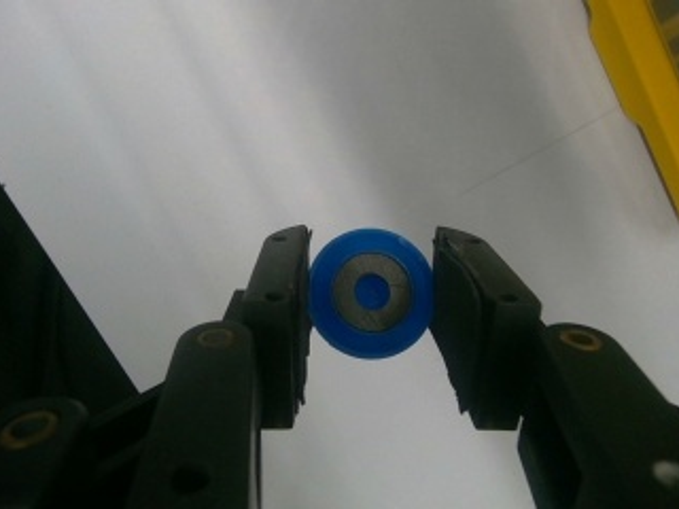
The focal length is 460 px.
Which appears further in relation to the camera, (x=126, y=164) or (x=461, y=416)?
(x=461, y=416)

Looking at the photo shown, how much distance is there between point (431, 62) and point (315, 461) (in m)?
0.235

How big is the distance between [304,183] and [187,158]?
63mm

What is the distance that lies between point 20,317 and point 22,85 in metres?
0.163

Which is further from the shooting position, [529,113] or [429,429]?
[429,429]

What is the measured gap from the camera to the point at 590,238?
256mm

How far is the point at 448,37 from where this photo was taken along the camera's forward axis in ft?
0.777

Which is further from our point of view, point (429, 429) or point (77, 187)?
point (429, 429)

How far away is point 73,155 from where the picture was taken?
24.0 centimetres

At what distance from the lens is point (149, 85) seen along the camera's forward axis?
236 millimetres

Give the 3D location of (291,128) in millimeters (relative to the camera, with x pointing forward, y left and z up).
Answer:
(243, 25, 67)

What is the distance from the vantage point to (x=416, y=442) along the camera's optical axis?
10.87 inches

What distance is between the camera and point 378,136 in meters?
0.245

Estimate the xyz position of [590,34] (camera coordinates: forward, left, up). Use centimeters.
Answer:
(23.5, -12.8, 11.2)

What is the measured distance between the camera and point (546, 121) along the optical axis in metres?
0.245

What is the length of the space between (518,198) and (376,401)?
0.141 m

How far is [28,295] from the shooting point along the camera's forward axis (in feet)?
1.017

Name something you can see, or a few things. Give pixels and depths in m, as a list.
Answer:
- small blue disc [372,293]: 0.091 m
- white table [204,128]: 0.241 m
